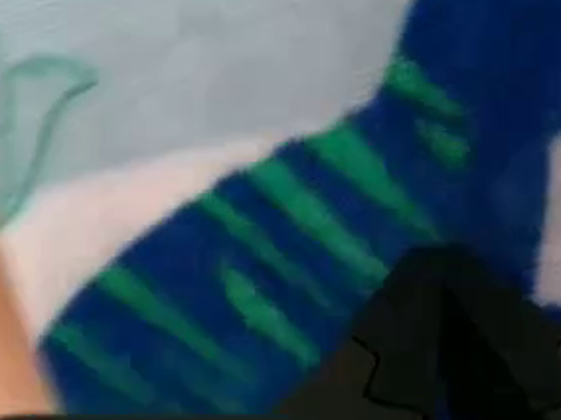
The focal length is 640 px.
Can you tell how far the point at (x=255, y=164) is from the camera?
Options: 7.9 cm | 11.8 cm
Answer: 11.8 cm
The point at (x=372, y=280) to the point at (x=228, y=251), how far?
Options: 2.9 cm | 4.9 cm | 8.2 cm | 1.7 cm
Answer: 2.9 cm
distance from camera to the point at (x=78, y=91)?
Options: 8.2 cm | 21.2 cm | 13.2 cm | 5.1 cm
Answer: 13.2 cm
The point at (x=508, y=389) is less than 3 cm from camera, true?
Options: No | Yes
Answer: No
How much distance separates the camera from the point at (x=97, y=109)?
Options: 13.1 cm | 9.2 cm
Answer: 13.1 cm
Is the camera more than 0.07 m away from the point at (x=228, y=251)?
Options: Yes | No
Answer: Yes
